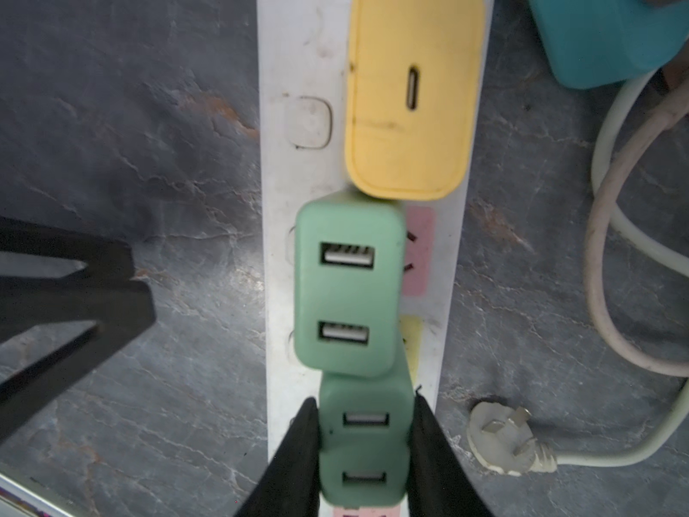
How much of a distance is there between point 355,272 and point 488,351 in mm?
125

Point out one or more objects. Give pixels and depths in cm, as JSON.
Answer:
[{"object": "bare plug", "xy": [498, 438], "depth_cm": 15.9}, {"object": "yellow plug", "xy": [410, 98], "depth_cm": 6.2}]

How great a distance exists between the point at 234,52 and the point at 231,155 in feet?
0.129

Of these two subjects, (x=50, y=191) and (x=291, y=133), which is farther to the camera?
(x=50, y=191)

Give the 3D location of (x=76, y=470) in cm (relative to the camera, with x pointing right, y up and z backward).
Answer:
(-16.5, -12.2, -18.8)

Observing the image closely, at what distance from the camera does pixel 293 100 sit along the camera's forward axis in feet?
0.336

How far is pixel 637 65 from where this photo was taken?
3.70 inches

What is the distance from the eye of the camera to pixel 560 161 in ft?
0.427

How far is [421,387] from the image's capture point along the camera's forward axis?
0.131m

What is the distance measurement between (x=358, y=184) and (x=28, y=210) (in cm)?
17.5

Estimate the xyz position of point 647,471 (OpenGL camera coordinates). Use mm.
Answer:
(190, -124, -174)

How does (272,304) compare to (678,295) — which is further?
(678,295)

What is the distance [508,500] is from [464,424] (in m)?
0.064

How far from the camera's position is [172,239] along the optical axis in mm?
146

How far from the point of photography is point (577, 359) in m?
0.156

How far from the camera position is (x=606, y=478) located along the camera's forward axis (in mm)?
176

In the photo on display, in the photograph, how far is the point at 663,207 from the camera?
134 millimetres

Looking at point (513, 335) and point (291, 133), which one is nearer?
point (291, 133)
